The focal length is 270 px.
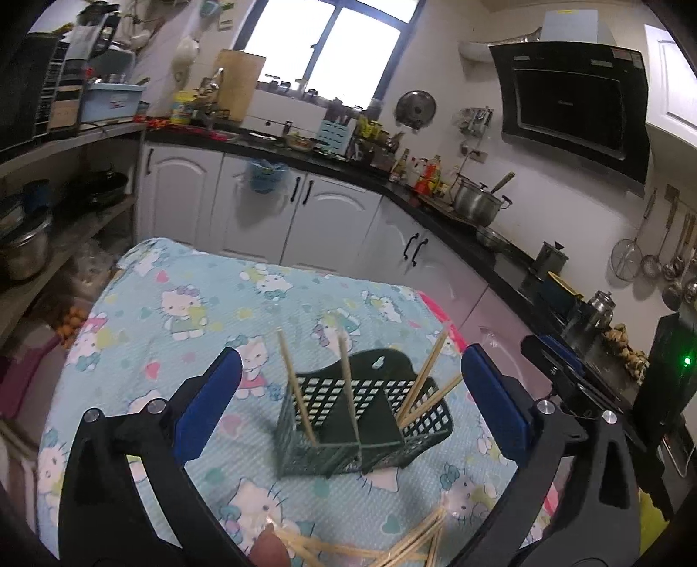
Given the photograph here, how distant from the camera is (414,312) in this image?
0.66m

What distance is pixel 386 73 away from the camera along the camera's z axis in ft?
4.95

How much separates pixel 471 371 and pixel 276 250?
4.493 ft

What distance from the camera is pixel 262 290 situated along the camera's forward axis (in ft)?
1.72

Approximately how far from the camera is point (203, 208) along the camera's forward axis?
1139 mm

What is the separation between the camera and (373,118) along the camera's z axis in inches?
63.85

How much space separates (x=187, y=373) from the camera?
301 mm

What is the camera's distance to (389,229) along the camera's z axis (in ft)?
4.16

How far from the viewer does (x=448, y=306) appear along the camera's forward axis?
840 mm

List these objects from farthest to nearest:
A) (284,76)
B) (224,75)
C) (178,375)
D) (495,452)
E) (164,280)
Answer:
1. (284,76)
2. (224,75)
3. (164,280)
4. (495,452)
5. (178,375)

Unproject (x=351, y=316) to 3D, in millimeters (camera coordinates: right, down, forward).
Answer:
(8, 79, 554)

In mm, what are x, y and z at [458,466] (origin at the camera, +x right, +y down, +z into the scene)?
(169, 287, 311)

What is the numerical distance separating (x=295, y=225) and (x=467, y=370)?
130.1 cm

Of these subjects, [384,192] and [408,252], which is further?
[384,192]

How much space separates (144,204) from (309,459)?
136.8 centimetres

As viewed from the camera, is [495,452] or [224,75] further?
[224,75]

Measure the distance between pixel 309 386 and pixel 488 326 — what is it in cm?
60.4

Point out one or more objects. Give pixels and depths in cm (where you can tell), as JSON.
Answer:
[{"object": "green basket", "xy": [362, 419]}, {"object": "cartoon-cat tablecloth", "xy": [209, 305], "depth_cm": 42.6}]
